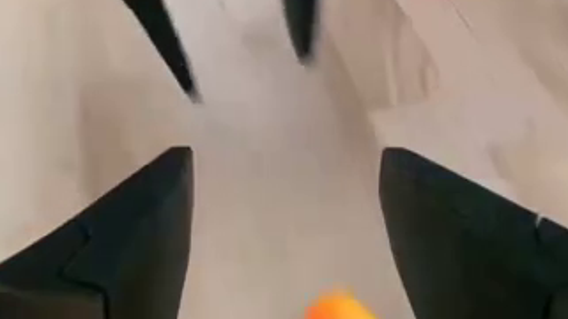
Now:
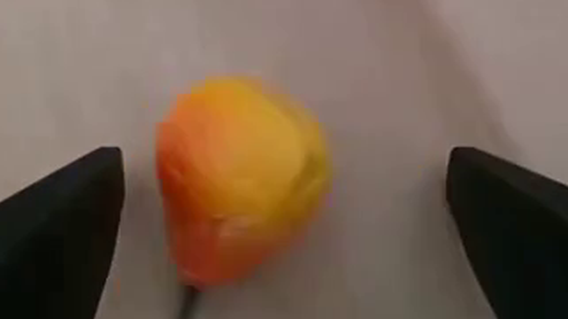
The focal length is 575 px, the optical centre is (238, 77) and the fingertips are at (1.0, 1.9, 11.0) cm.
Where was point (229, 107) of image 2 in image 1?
[345, 312]
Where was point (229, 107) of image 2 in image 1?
[345, 312]
